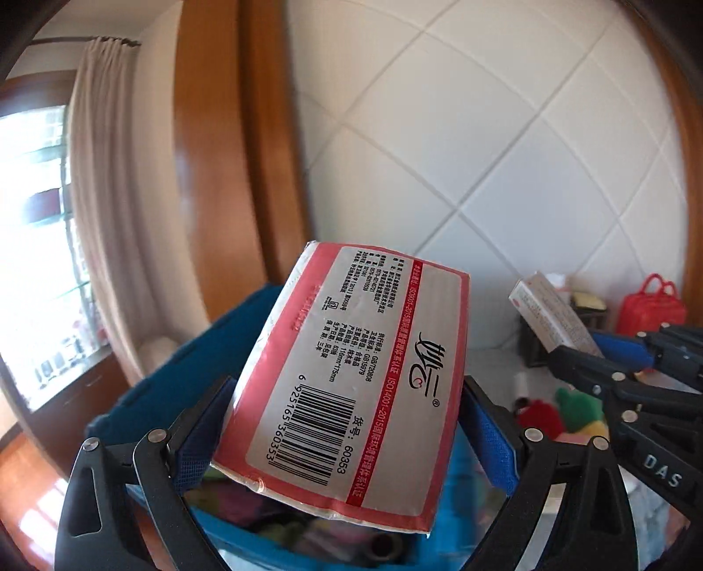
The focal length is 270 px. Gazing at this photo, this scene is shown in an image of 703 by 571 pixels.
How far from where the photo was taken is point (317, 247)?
0.424 feet

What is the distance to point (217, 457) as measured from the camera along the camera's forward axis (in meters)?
0.076

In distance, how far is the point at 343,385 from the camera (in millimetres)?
92

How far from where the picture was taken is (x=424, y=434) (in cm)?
8.2

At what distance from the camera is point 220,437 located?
0.082m

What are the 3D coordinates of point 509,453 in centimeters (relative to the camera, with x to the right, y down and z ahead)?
(4.8, 4.7, 6.0)

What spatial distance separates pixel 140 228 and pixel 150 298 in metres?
0.377

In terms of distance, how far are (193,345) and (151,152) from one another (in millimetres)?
1126

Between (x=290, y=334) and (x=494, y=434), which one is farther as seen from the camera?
(x=290, y=334)

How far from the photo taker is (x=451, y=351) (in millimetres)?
101

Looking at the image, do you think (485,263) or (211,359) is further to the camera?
(485,263)

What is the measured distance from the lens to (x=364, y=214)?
752mm

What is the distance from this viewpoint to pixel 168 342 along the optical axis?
3.759 ft

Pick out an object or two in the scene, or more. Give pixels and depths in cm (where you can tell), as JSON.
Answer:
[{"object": "pink tissue pack", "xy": [352, 378], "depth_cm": 9.3}, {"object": "slim carton", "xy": [549, 316]}, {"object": "blue container", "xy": [176, 382], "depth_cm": 34.7}, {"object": "curtain", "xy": [110, 220]}]

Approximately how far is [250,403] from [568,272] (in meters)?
0.901

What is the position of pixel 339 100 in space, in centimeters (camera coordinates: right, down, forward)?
(-2.5, -57.0, 64.1)

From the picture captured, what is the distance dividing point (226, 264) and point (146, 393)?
53.5cm

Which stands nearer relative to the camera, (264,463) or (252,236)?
(264,463)
